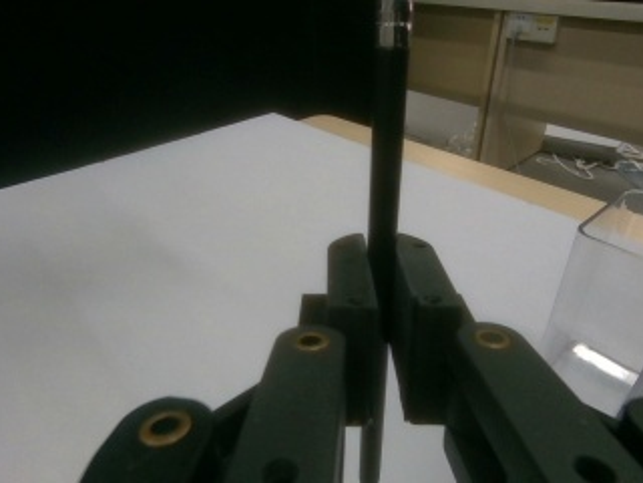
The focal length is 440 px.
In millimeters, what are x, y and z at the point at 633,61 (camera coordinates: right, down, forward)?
(882, -508, 1192)

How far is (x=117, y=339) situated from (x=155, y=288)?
49 mm

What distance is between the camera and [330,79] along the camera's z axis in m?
1.203

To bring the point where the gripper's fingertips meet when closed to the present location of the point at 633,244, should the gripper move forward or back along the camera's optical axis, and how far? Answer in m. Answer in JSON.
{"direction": "forward", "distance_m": 0.104}

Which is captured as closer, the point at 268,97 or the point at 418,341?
the point at 418,341

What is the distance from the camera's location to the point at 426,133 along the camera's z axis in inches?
88.34

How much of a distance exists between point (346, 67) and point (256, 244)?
1018 millimetres

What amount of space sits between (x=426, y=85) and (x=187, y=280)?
5.306 feet

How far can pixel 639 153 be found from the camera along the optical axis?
1820 mm

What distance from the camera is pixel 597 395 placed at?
0.652 ft

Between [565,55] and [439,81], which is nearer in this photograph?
[565,55]

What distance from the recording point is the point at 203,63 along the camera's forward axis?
2.913ft

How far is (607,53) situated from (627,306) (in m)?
1.391

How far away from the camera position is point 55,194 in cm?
44.9

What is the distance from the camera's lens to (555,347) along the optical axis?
20.7 centimetres

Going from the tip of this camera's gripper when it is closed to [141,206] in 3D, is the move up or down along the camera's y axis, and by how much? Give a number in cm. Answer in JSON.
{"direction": "up", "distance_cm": 4.0}

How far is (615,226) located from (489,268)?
0.114m

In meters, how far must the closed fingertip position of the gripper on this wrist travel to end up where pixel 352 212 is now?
0.286

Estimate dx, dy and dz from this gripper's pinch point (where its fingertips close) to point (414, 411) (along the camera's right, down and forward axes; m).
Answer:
(0.005, 0.025, -0.031)

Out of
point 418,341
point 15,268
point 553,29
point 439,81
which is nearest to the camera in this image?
point 418,341

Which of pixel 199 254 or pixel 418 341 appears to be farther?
pixel 199 254

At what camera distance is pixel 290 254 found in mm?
346

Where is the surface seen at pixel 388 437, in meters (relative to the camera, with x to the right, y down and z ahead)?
(0.033, 0.096, 0.212)

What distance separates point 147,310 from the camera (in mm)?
298

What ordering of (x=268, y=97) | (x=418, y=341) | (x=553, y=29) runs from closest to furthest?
(x=418, y=341), (x=268, y=97), (x=553, y=29)

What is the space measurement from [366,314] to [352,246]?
28 millimetres

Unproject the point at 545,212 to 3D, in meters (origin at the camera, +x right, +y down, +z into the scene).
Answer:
(0.201, -0.026, 0.383)
